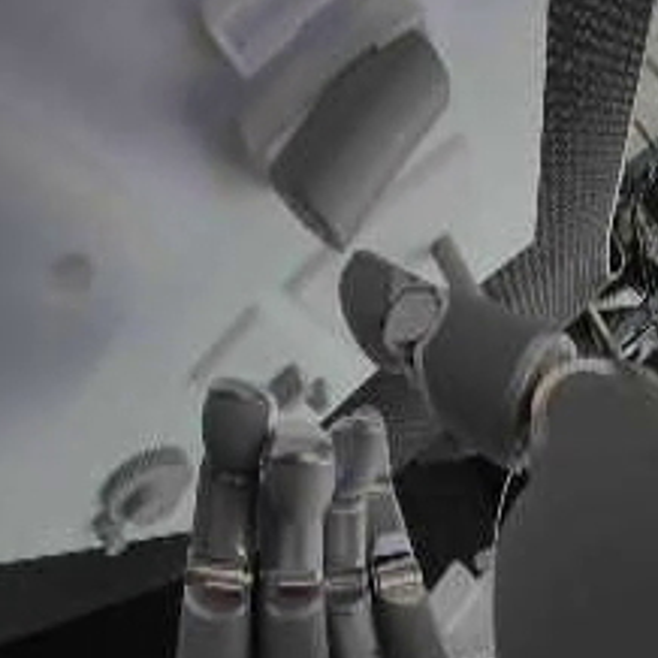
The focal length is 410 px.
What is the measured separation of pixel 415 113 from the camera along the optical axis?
12.9 cm

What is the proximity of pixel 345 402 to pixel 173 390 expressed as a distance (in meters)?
0.18

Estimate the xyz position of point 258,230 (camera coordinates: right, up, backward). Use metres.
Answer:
(-0.031, 0.034, -0.179)

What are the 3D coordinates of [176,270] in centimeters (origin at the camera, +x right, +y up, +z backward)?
(-6.3, 2.1, -16.9)

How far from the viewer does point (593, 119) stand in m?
0.23

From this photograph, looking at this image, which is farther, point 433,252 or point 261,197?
point 433,252

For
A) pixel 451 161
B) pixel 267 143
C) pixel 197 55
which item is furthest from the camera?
pixel 451 161

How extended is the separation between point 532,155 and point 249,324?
0.597 ft

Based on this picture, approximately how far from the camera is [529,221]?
291 millimetres

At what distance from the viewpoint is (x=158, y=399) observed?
216 millimetres

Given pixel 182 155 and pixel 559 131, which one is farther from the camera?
pixel 559 131

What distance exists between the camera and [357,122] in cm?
12.8

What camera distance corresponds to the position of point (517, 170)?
0.23 metres

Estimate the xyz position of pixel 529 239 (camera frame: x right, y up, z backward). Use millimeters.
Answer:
(161, 66, -314)

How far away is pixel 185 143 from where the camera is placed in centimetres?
13.5

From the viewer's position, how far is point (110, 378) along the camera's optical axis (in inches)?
7.27

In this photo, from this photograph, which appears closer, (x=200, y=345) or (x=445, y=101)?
(x=445, y=101)

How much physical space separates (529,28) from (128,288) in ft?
0.61

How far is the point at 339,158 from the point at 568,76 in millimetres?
155

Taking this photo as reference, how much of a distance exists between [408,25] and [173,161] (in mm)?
82

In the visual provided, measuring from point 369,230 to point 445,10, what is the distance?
3.70 inches

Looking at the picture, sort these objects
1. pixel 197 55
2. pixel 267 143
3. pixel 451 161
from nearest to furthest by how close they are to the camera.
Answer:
1. pixel 197 55
2. pixel 267 143
3. pixel 451 161

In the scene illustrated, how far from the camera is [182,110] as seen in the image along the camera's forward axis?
12.7 centimetres
